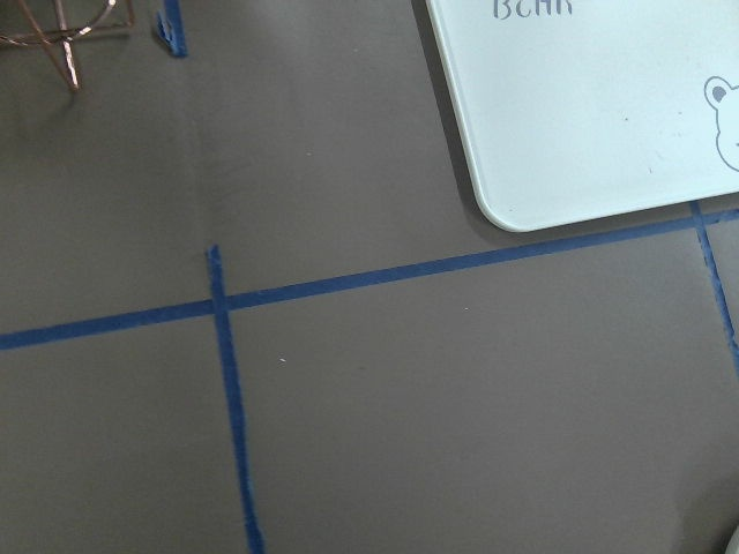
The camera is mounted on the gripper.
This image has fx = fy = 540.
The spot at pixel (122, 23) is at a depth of 36.2 cm.
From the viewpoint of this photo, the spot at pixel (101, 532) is 30.9 cm away.
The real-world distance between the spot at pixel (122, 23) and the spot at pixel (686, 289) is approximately 47.4 cm.
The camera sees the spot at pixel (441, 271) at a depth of 39.2 cm.
